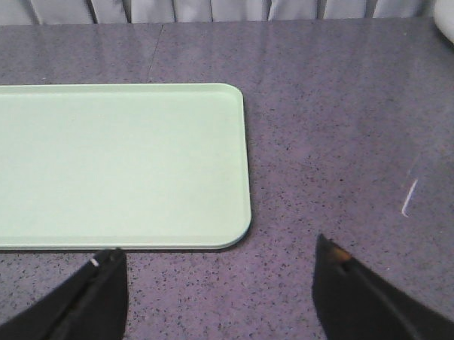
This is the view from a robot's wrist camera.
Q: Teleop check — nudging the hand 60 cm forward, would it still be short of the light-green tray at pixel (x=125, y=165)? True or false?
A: false
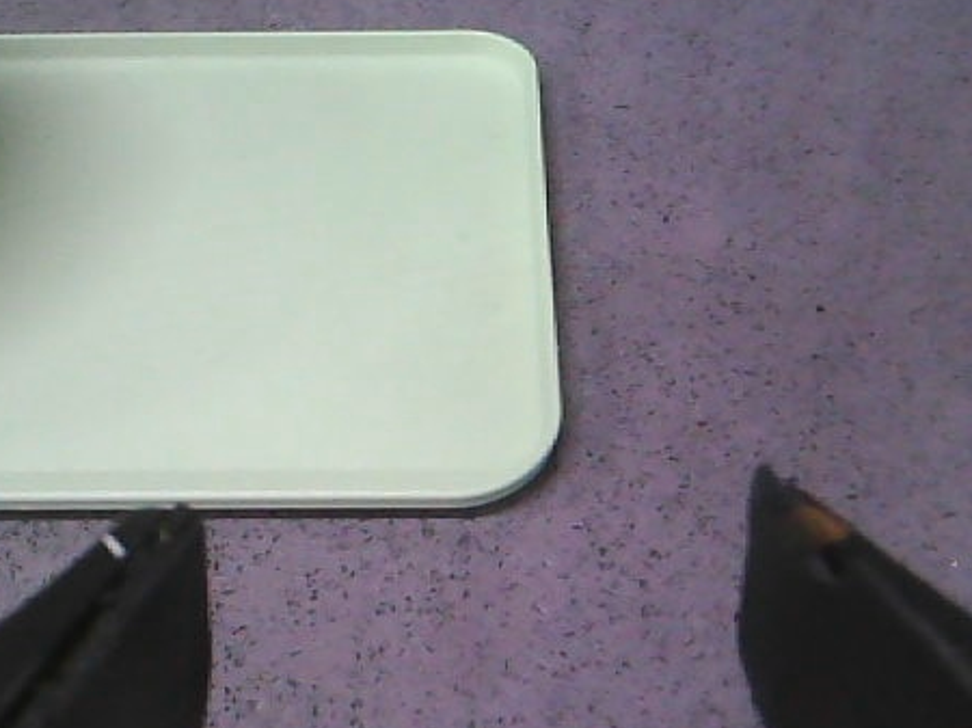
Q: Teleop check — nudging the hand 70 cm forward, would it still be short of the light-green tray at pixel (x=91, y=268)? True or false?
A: false
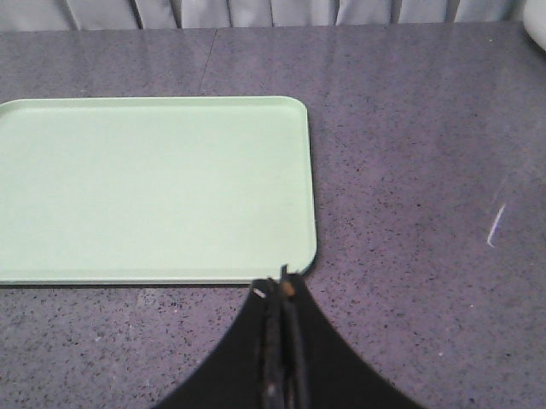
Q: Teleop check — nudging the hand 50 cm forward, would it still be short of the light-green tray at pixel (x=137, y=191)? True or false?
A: false
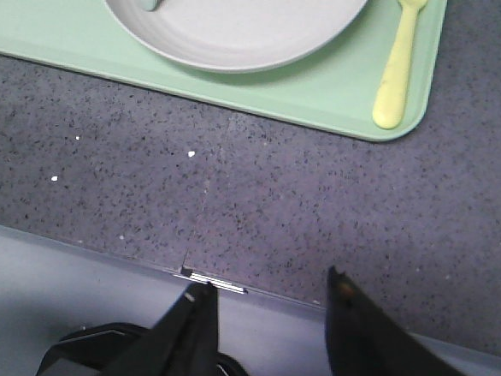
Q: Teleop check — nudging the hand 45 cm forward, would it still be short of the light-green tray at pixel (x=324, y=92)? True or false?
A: false
